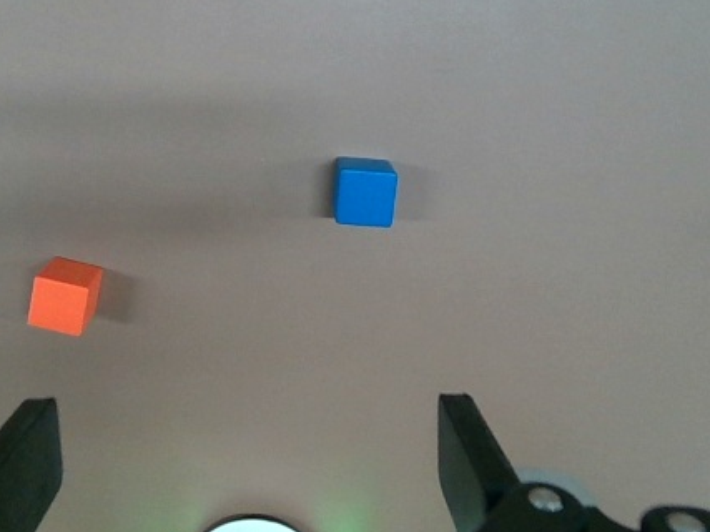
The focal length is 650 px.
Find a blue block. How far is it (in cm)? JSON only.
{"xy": [366, 182], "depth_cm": 54.6}
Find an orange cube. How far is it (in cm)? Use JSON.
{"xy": [67, 285], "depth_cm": 57.3}
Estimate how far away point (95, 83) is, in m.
0.57
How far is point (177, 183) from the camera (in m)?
0.60
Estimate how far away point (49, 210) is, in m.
0.60
